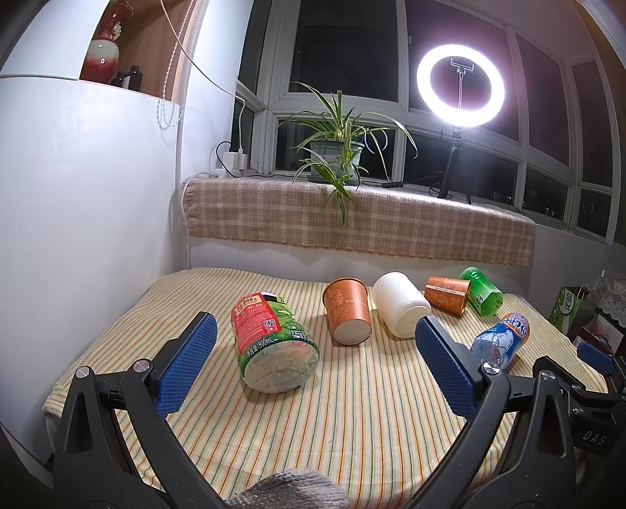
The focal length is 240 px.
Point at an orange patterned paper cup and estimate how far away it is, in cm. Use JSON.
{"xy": [347, 311], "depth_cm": 30.7}
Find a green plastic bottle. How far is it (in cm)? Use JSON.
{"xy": [482, 292], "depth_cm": 38.4}
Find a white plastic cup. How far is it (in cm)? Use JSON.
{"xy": [400, 304], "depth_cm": 31.7}
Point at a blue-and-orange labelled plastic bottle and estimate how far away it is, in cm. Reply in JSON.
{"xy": [503, 339], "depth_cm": 22.0}
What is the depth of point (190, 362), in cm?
7.8
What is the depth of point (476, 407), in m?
0.050
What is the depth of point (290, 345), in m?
0.211
